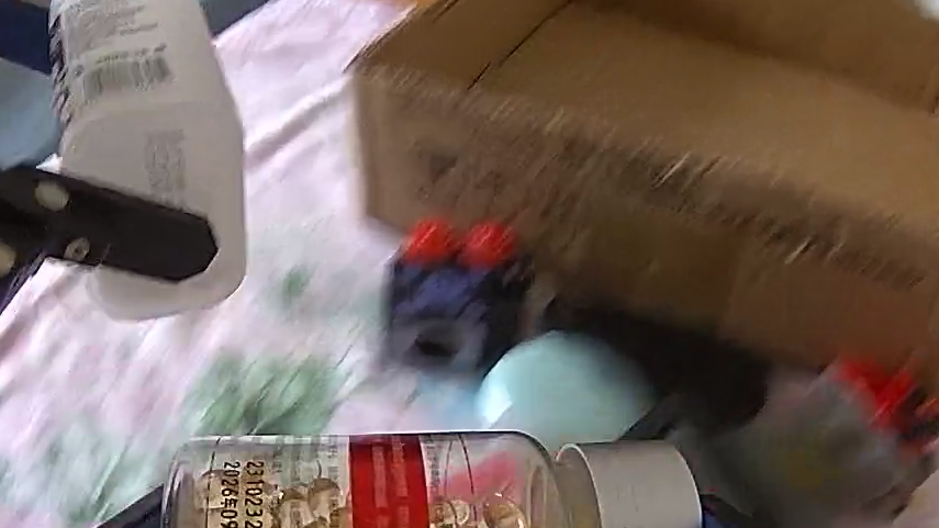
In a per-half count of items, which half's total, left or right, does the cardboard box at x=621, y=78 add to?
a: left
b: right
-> b
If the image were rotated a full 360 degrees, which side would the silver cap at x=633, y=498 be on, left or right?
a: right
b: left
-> a
